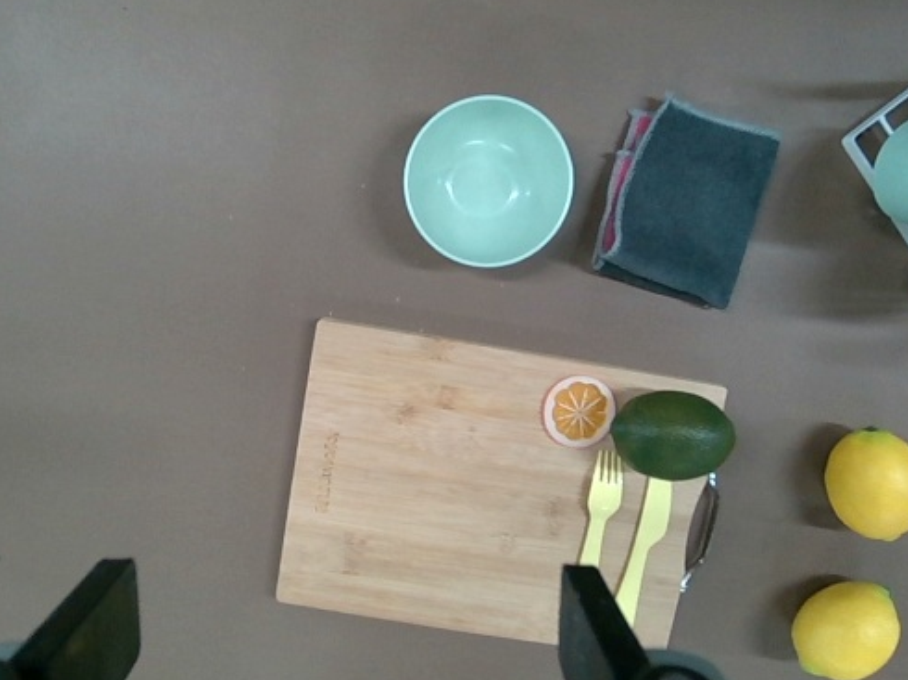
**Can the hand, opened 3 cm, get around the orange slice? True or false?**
False

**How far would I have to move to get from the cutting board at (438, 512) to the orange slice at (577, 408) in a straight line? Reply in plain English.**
As the crow flies, the cutting board at (438, 512) to the orange slice at (577, 408) is 13.9 cm.

